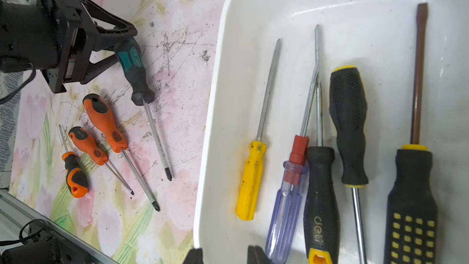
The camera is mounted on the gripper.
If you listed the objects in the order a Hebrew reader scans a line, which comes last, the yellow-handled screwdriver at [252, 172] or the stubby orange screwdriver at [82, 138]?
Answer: The stubby orange screwdriver
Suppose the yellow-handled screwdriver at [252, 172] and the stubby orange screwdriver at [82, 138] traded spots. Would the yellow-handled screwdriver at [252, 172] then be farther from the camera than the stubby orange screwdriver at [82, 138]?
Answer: Yes
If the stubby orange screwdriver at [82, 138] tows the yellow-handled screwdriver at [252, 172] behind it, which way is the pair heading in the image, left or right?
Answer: Left
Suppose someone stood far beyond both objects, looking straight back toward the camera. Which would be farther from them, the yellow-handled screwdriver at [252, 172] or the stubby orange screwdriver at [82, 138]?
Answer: The yellow-handled screwdriver
